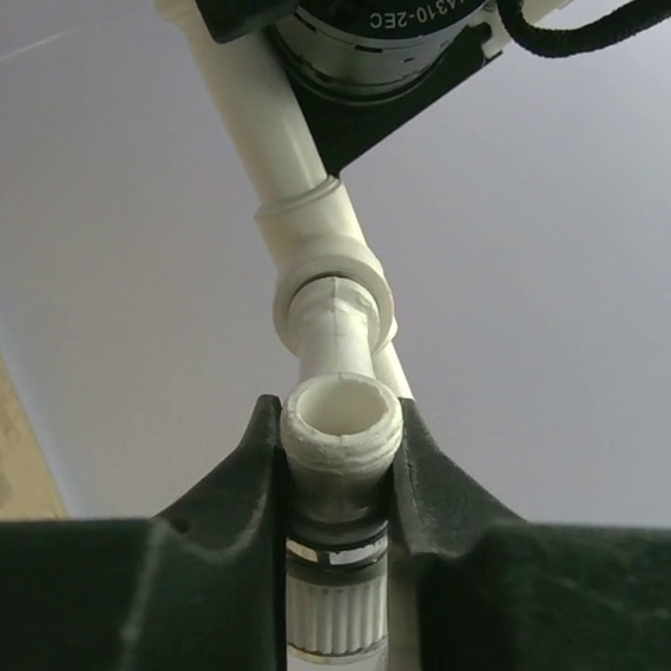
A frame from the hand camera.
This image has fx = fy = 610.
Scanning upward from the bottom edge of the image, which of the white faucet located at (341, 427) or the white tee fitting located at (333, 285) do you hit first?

the white faucet

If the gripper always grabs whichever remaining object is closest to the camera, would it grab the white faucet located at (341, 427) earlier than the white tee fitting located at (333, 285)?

yes

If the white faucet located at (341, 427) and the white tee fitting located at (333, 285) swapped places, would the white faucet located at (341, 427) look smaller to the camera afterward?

yes

